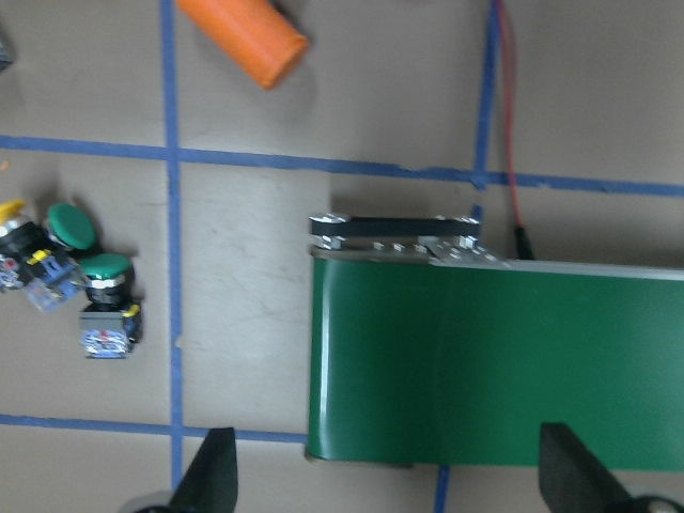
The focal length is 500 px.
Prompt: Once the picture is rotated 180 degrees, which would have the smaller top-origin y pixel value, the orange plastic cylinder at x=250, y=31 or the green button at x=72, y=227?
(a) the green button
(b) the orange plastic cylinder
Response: a

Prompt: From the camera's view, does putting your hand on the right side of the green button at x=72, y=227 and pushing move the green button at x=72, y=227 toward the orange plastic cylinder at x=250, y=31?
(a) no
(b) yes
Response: a

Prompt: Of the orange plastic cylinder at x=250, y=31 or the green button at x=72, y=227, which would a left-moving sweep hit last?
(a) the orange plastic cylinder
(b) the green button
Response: b

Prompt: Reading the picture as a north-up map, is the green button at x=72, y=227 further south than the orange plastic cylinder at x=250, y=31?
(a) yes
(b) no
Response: a

